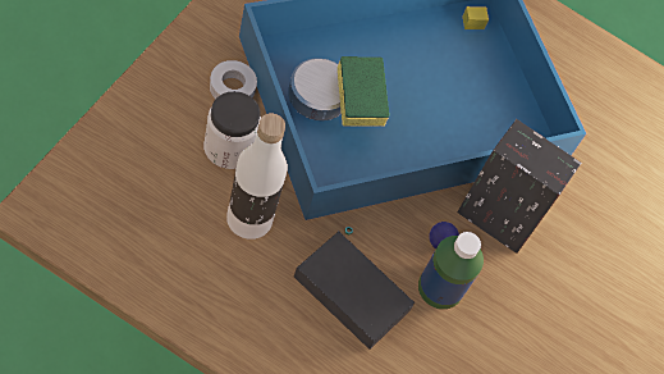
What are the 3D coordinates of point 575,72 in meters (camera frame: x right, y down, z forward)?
(0.364, -0.172, 1.718)

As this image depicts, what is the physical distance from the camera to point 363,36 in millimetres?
1677

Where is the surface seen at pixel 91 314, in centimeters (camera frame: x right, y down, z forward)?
(-46.8, 24.8, 224.7)

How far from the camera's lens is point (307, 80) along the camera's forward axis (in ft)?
5.182

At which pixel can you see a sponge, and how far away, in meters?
(362,91), 1.549 meters

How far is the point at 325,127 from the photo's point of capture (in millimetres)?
1589

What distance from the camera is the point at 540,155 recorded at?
1427mm

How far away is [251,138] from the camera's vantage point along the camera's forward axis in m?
1.479

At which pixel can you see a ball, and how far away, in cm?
(442,232), 150.0 cm

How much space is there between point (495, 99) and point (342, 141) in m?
0.246

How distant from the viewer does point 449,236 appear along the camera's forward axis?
4.920 feet

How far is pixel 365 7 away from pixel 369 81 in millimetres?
160

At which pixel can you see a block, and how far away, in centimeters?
(475, 18), 169.9 centimeters

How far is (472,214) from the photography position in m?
1.544

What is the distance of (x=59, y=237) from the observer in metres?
1.445

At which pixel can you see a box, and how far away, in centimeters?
(517, 186), 144.1 centimeters

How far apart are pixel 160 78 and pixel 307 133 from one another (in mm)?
214

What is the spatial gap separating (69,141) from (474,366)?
600 mm
